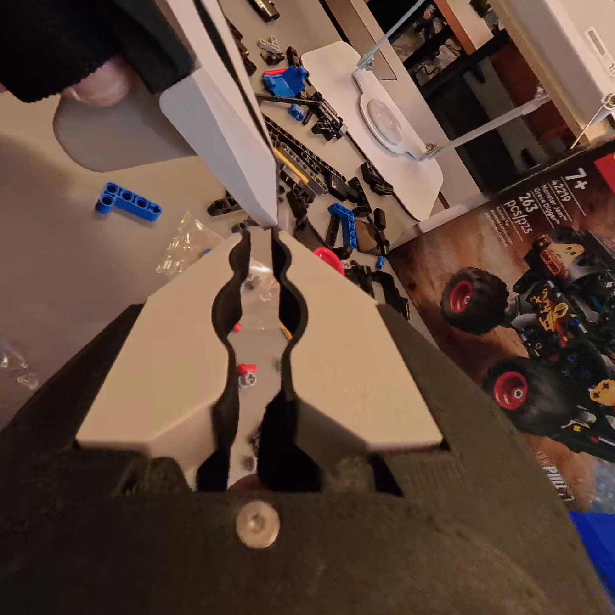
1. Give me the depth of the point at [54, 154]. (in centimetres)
16.3 centimetres
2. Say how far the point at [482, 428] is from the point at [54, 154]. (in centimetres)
20.7 centimetres
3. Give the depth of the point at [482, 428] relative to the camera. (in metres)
0.074 metres
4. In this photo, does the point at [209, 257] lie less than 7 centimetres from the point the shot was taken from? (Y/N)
N
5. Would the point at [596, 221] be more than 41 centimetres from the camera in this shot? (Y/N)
N
